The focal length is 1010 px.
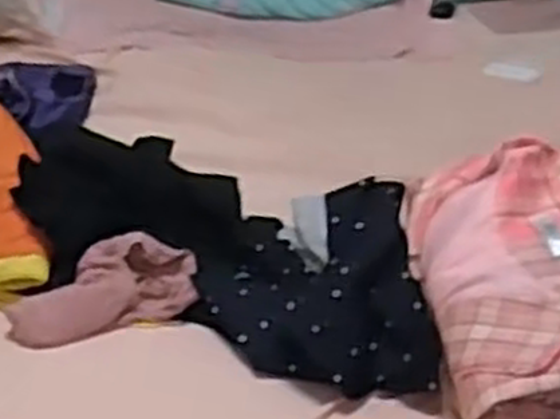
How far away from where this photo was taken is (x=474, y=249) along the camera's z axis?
3.258 feet

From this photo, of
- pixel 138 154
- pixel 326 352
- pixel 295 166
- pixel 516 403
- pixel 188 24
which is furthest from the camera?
pixel 188 24

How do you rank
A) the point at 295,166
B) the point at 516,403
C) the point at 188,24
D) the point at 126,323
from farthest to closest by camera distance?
1. the point at 188,24
2. the point at 295,166
3. the point at 126,323
4. the point at 516,403

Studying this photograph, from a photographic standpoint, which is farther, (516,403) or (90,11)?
(90,11)

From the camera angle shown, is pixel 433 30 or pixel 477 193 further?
pixel 433 30

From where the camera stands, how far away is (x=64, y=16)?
1912 mm

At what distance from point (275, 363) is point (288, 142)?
615 millimetres

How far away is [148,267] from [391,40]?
94.8cm

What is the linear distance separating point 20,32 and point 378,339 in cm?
106.3

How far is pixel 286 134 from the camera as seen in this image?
1.641 m

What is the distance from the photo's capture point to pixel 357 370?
101.6 centimetres

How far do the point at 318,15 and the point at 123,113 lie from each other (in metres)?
0.530

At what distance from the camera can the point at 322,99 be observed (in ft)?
5.753

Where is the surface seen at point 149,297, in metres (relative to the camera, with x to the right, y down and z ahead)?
(-0.147, 0.100, 1.136)

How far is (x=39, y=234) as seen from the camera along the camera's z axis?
1141 millimetres

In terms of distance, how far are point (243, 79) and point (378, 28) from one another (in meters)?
0.327

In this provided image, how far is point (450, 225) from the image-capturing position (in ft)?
3.418

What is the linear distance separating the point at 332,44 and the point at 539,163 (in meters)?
0.888

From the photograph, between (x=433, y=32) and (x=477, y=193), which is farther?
(x=433, y=32)

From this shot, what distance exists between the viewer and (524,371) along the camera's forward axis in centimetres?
88.1

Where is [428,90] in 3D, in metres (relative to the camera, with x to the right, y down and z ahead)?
(0.259, -0.209, 1.787)

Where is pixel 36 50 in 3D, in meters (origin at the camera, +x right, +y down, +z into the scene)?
(-0.446, -0.293, 1.830)

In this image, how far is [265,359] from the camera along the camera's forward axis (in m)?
1.069
